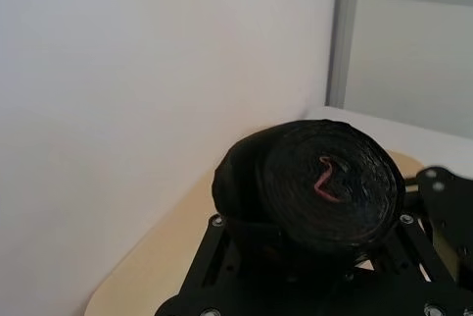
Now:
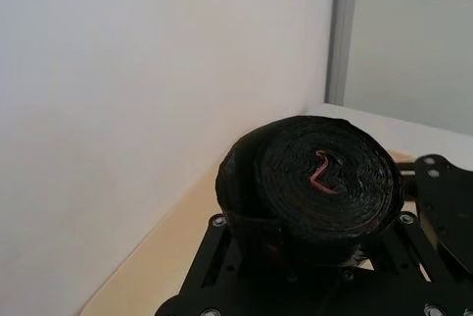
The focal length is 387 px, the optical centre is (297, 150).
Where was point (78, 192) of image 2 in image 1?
[92, 181]
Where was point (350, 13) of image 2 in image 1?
[350, 19]
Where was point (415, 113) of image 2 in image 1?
[414, 117]
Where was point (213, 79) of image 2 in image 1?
[219, 79]
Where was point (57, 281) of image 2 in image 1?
[70, 264]
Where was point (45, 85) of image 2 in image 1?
[66, 78]
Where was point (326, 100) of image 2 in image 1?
[327, 103]
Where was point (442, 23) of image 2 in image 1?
[440, 29]
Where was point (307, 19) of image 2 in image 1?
[309, 23]
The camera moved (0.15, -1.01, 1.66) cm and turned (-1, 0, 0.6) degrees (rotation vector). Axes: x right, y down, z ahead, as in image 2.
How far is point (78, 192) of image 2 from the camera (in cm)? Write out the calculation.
In image 1: (92, 181)
Lens distortion: small
Corrected for the turn = (92, 181) rotated by (1, 0, -0.6) degrees = (93, 176)
Parallax in y = 176 - 192 = -16 px
Pixels from centre = 176 - 150 = 26 px
Depth = (focal length * move down - pixels from centre * move ahead) / parallax = (387 * (-1.01) - 26 * 1.66) / (-16) = (-390.87 - 43.16) / (-16) = -434.03 / (-16) = 27.1 cm
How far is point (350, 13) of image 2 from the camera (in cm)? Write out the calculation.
In image 1: (350, 19)
Lens distortion: small
Corrected for the turn = (350, 19) rotated by (1, 0, -0.6) degrees = (349, 11)
Parallax in y = 11 - 13 = -2 px, too small to triangulate
Depth by eye ≈ 73.7 cm
